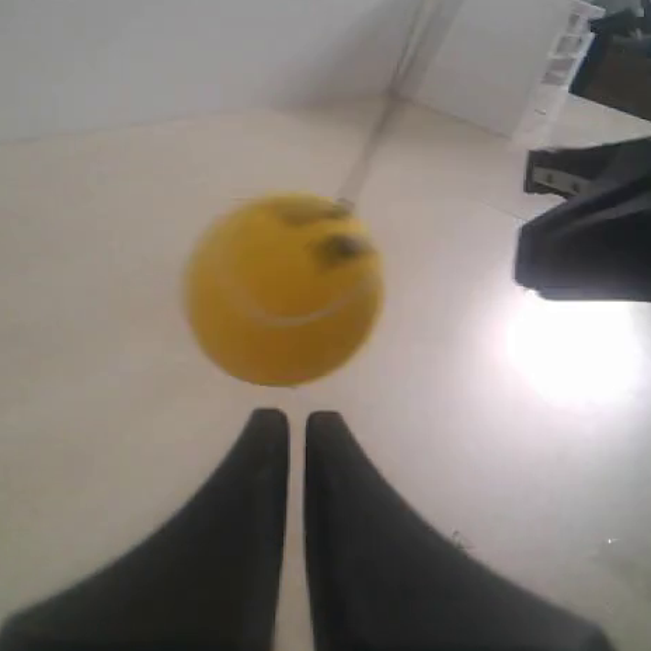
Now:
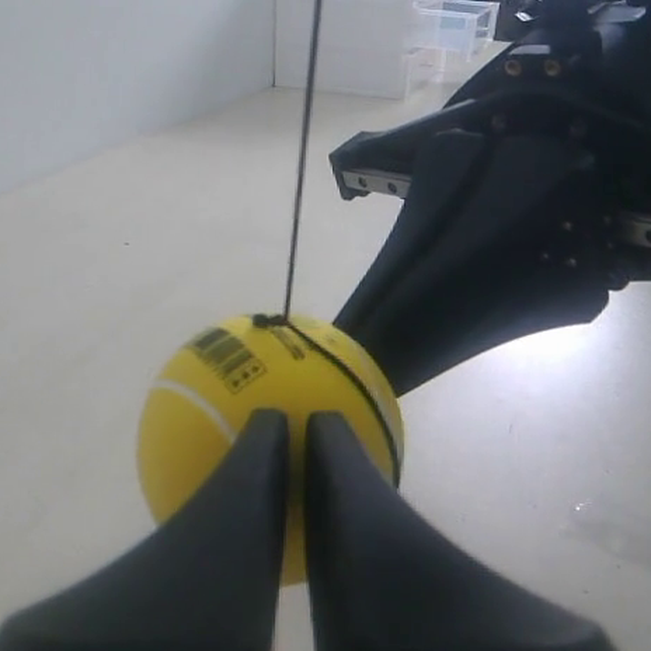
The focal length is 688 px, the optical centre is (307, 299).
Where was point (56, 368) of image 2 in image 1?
[169, 292]
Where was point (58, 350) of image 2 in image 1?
[171, 277]
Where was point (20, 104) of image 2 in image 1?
[175, 52]
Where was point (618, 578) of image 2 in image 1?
[633, 608]
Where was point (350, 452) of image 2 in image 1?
on the gripper
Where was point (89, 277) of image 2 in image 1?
[204, 222]
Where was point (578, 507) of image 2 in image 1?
[610, 541]
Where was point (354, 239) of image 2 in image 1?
[445, 254]
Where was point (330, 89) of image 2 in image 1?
[445, 110]
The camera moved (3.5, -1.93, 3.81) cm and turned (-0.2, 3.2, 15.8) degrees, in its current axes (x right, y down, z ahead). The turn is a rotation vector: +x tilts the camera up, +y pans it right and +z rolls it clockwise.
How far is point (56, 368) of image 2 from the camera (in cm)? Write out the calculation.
Match in image 1: (169, 292)
Lens distortion: small
Without the rotation = (169, 292) rotated by (0.2, -3.2, -15.8) degrees = (132, 333)
Shift in x = 132 - 56 = 76 px
Pixels from centre = 132 - 307 = -175 px
Depth = (focal length * move right - pixels from centre * move ahead) / shift = (688 * 3.5 - (-175) * 3.81) / 76 = (2408 - (-666.75)) / 76 = 3074.75 / 76 = 40.5 cm
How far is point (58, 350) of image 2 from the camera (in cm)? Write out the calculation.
Match in image 1: (171, 277)
Lens distortion: small
Without the rotation = (171, 277) rotated by (0.2, -3.2, -15.8) degrees = (130, 318)
Shift in x = 130 - 58 = 72 px
Pixels from centre = 130 - 307 = -177 px
Depth = (focal length * move right - pixels from centre * move ahead) / shift = (688 * 3.5 - (-177) * 3.81) / 72 = (2408 - (-674.37)) / 72 = 3082.37 / 72 = 42.8 cm
